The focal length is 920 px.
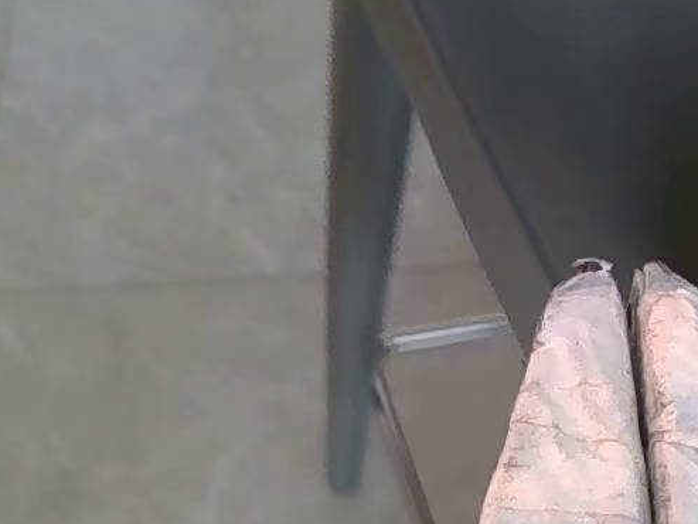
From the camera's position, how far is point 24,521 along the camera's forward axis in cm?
81.6

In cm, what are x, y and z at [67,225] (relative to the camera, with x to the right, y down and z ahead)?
(-28.6, -3.4, 105.3)

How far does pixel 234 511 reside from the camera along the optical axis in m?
0.826

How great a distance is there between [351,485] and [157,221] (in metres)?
0.390

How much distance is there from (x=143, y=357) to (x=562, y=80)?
68.5cm

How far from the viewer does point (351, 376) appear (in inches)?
27.72

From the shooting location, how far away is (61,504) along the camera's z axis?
82.9 centimetres

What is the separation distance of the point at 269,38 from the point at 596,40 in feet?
3.279

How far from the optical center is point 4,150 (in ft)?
3.692

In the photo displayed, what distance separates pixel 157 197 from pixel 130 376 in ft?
0.801

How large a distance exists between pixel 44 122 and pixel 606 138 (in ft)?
3.161

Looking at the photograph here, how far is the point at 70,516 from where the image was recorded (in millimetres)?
821

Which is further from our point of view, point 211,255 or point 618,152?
point 211,255

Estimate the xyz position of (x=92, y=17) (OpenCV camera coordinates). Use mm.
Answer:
(-318, -311, 1311)

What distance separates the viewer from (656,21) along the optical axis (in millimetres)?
355

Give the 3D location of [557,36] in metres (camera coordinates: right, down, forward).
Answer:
(0.079, -0.085, 0.347)

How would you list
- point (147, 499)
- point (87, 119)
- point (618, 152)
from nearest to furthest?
1. point (618, 152)
2. point (147, 499)
3. point (87, 119)

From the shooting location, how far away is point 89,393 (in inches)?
35.73

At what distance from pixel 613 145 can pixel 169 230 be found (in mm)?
801

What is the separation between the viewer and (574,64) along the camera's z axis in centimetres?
33.4

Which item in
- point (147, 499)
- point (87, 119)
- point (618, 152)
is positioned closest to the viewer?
point (618, 152)

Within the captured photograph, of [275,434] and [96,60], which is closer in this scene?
[275,434]

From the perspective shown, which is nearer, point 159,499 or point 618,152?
point 618,152
